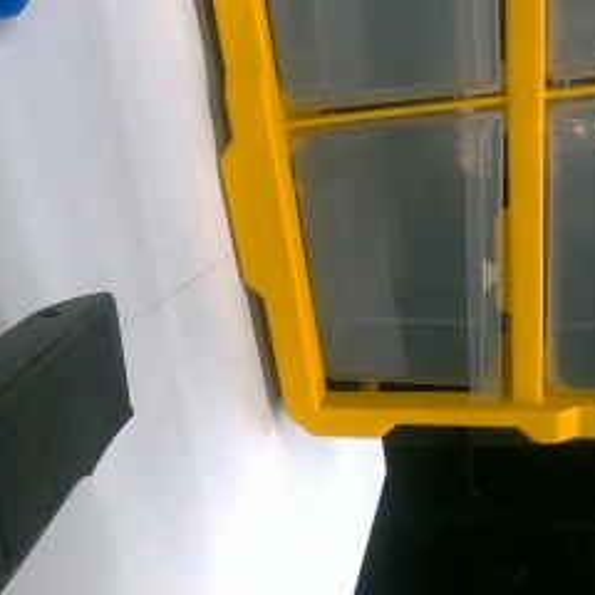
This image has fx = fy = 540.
How much is the width of the organiser at [397, 177]? Round it.
=> Roughly 8 centimeters.
What would a ruler say the organiser at [397, 177] is, lengthwise? Round it.
=> Roughly 11 centimeters.
